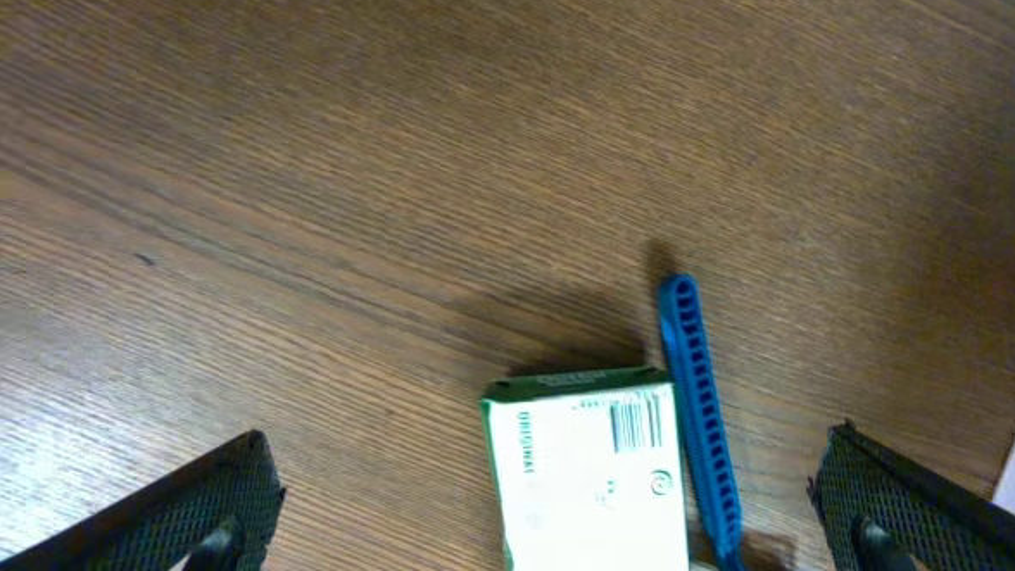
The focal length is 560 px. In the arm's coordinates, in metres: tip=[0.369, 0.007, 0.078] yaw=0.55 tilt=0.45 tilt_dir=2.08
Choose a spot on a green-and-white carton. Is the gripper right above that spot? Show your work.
Green-and-white carton: pixel (579, 425)
Spot straight below the gripper: (544, 374)
Gap right in the picture ≈ 0.010 m
Gap up in the picture ≈ -0.012 m
Picture right, in the arm's axes = (cos(yaw), sin(yaw)) = (cos(0.55), sin(0.55)) = (0.853, 0.523)
Picture up, in the arm's axes = (-sin(yaw), cos(yaw)) = (-0.523, 0.853)
Move = gap right × picture right + gap up × picture up = 0.010 × (0.853, 0.523) + (-0.012) × (-0.523, 0.853) = (0.015, -0.005) m
Target = tip + move = (0.369, 0.007) + (0.015, -0.005) = (0.384, 0.002) m
Length of the move = √(0.015² + (-0.005)²) = 0.016 m
Lined up (within 0.02 m)? 0.016 < 0.02, so yes
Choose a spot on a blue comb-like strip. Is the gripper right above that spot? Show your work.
Blue comb-like strip: pixel (679, 295)
Spot straight below the gripper: (544, 374)
Gap right in the picture ≈ 0.042 m
Gap up in the picture ≈ 0.022 m
Picture right, in the arm's axes = (cos(yaw), sin(yaw)) = (cos(0.55), sin(0.55)) = (0.853, 0.523)
Picture up, in the arm's axes = (-sin(yaw), cos(yaw)) = (-0.523, 0.853)
Move = gap right × picture right + gap up × picture up = 0.042 × (0.853, 0.523) + 0.022 × (-0.523, 0.853) = (0.024, 0.041) m
Target = tip + move = (0.369, 0.007) + (0.024, 0.041) = (0.393, 0.048) m
Length of the move = √(0.024² + 0.041²) = 0.048 m
Lined up (within 0.02 m)? 0.048 ≥ 0.02, so no
